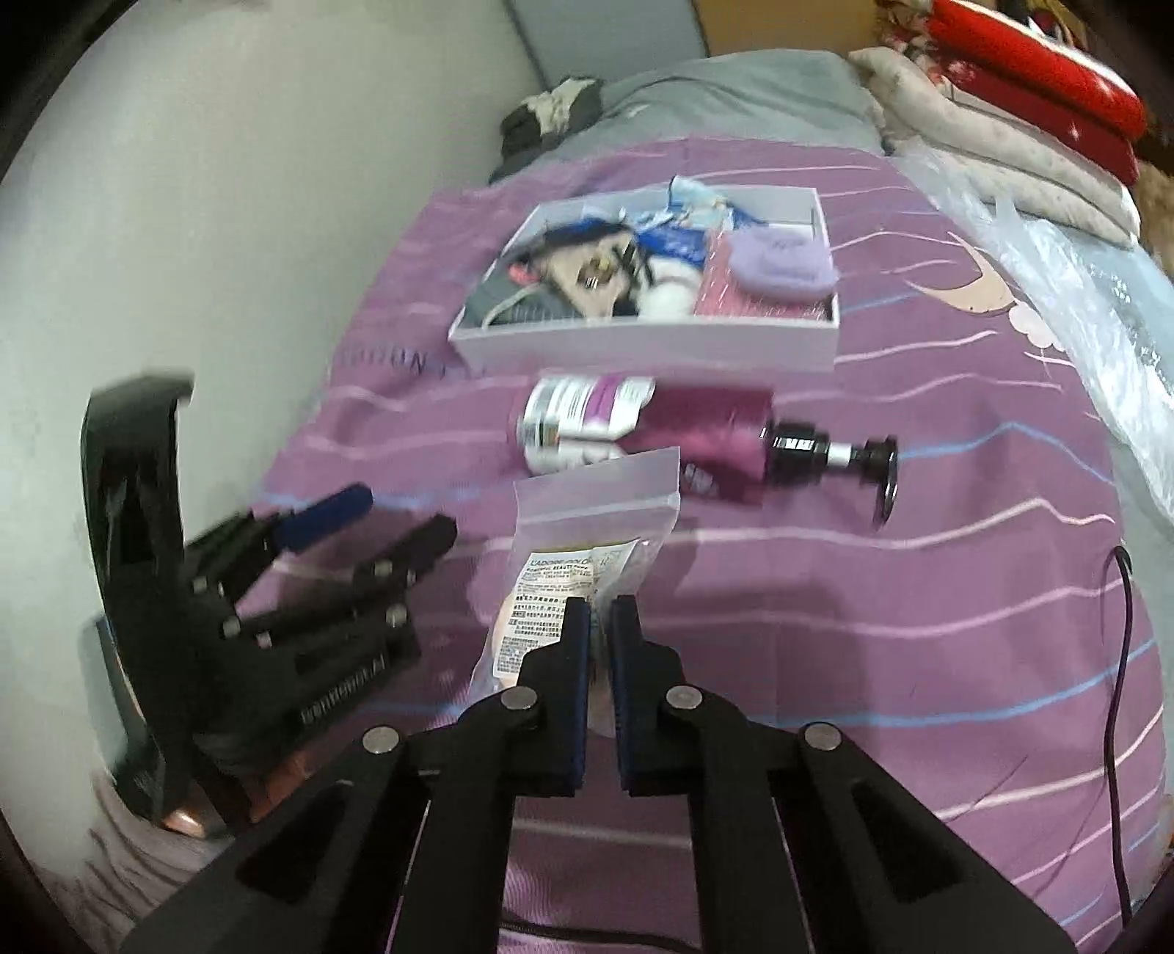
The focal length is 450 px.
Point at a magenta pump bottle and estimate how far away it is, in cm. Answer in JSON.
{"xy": [735, 452], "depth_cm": 18.7}
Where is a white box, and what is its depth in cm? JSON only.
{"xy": [695, 349], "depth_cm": 25.8}
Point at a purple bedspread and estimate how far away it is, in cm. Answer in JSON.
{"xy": [960, 637], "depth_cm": 13.9}
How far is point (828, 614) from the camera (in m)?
0.16
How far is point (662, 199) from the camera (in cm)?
34.6
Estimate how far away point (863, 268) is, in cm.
26.6
